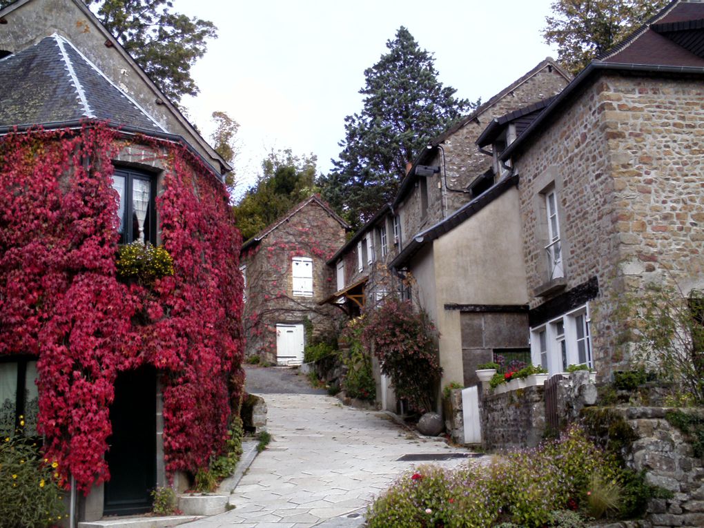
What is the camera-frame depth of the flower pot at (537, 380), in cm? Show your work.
Edges: (524, 380), (547, 378)
Real span parallel to the image plane ≈ 36.7 cm
Apparent span = sqrt((547 - 524)^2 + (380 - 378)^2) = 23 px
Focal length ≈ 790 px
Depth = focal length * real span / apparent span = 790 * 36.7 / 23 = 1260.6 cm
